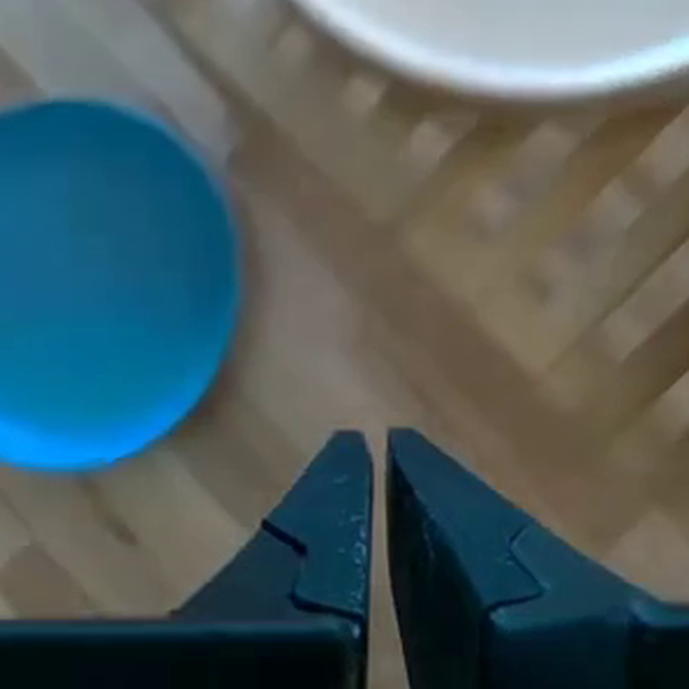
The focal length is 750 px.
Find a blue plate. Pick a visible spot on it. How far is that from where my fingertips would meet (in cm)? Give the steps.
Where the fingertips would meet: at (379, 463), depth ≈ 10.9 cm
Blue plate: at (68, 255), depth ≈ 42.0 cm
Forward = object depth - fingertip depth = 42.0 - 10.9 = 31.1 cm
Right of the fingertips ≈ -14.4 cm
Down from the fingertips ≈ -6.3 cm
Straight-line distance = √(forward² + right² + down²) = √(31.1² + (-14.4)² + (-6.3)²) = 34.8 cm
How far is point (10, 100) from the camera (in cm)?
43.9
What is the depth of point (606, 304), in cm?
22.2
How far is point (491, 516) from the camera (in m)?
0.076
